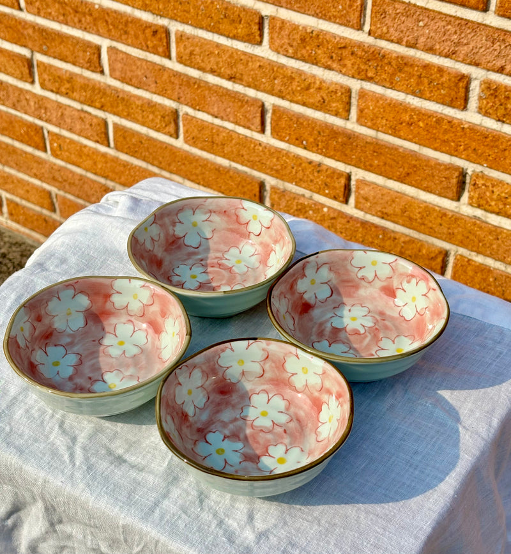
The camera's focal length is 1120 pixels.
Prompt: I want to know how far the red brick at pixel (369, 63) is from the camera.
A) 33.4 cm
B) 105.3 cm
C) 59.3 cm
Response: B)

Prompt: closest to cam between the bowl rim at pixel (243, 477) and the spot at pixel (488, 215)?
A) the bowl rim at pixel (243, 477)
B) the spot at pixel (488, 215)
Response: A)

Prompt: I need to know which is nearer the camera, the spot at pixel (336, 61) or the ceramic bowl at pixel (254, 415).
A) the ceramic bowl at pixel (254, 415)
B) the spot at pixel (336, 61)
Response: A)

